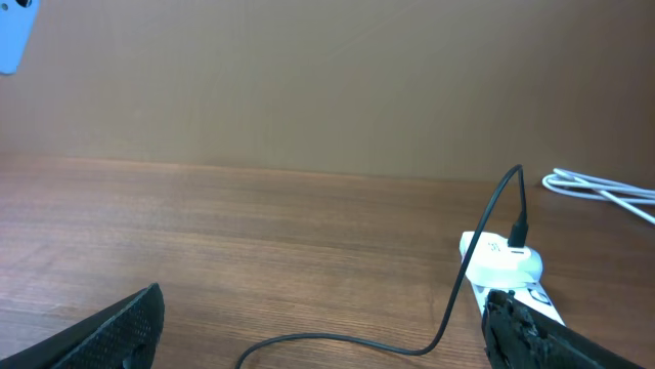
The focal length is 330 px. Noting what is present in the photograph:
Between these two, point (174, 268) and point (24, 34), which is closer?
point (24, 34)

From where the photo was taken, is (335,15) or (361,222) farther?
(335,15)

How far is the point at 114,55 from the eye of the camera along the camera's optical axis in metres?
0.60

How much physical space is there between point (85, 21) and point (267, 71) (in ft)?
1.10

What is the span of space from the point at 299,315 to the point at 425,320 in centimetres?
12.4

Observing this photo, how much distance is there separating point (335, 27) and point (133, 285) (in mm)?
465

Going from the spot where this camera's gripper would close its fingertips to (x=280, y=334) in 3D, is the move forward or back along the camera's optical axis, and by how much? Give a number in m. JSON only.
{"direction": "forward", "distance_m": 0.214}

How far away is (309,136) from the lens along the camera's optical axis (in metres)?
0.62

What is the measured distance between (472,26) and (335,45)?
0.22 meters

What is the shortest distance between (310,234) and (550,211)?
0.39 metres

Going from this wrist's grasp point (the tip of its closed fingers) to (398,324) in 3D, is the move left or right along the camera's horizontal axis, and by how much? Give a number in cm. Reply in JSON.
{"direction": "right", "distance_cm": 7.2}

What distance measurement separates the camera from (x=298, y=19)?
0.54 meters

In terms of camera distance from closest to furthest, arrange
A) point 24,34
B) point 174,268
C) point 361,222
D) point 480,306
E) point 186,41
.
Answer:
point 24,34 < point 480,306 < point 174,268 < point 361,222 < point 186,41

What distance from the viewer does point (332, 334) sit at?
307 mm

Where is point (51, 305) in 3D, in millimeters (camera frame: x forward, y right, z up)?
(336, -279, -125)

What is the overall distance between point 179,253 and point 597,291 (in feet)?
1.60

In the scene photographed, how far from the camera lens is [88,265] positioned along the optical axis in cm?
39.3

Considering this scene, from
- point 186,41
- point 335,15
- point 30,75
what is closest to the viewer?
point 335,15

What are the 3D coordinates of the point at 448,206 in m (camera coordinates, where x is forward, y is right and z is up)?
(0.534, 0.200, -0.037)

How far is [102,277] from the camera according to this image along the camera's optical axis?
374 millimetres

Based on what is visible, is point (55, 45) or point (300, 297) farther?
point (55, 45)

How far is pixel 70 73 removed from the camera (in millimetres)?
628

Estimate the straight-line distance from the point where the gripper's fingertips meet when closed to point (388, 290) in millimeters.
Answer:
288

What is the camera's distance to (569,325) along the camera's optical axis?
0.32 m

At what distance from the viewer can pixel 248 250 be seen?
1.388ft

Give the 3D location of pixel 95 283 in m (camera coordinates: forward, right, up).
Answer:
(0.366, -0.254, -0.111)

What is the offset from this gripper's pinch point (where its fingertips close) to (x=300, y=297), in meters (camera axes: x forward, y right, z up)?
(0.256, -0.025, -0.086)
